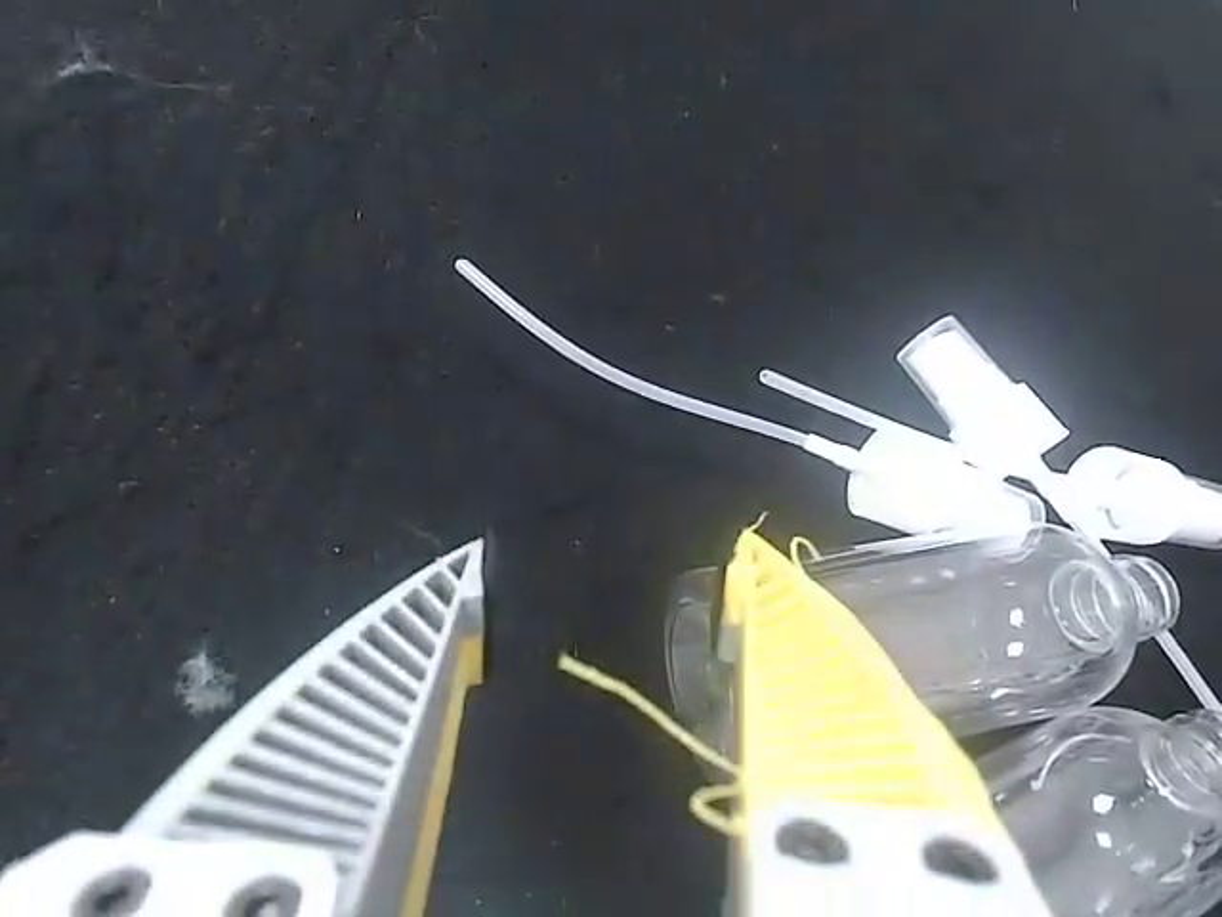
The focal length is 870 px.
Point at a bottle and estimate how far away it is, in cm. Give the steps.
Pixel: (1012, 629)
Edge pixels: (984, 539), (1021, 722)
Span in pixels = sqrt((1021 - 984)**2 + (722 - 539)**2) = 187 px
Real span ~ 3.9 cm
Depth = focal length * real span / span in pixels = 870 * 3.9 / 187 = 18.1 cm
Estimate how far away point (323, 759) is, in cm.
9.1
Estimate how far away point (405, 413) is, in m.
0.20
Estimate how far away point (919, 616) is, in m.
0.18
